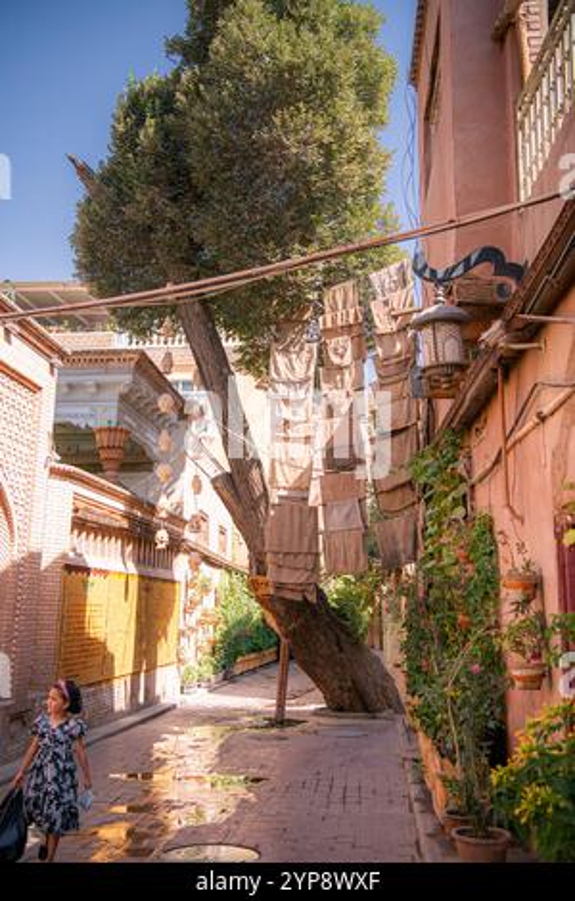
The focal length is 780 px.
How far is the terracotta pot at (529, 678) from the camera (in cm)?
563.1
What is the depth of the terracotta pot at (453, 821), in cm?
620.7
